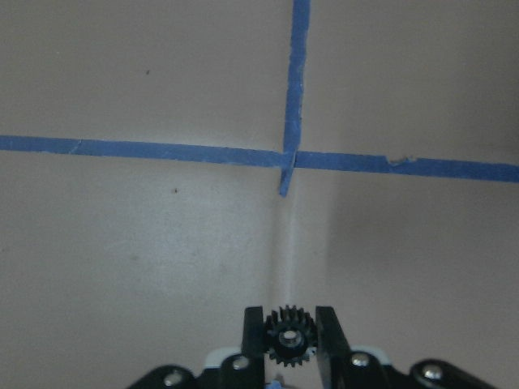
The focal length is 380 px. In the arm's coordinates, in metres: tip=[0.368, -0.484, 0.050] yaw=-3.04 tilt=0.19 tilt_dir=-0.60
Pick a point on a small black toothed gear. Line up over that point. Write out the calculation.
Small black toothed gear: at (290, 331)
Going straight down, the gripper lands at: (288, 330)
Gap right in the image ≈ 0.000 m
Gap up in the image ≈ -0.002 m
Image right, in the arm's axes = (cos(yaw), sin(yaw)) = (cos(-3.04), sin(-3.04)) = (-0.995, -0.101)
Image up, in the arm's axes = (-sin(yaw), cos(yaw)) = (0.101, -0.995)
Move = gap right × image right + gap up × image up = 0.000 × (-0.995, -0.101) + (-0.002) × (0.101, -0.995) = (0.000, 0.002) m
Target = tip + move = (0.368, -0.484) + (0.000, 0.002) = (0.368, -0.482) m
Distance to move = √(0.000² + 0.002²) = 0.002 m
Already lined up (within 0.02 m)? 0.002 < 0.02, so yes
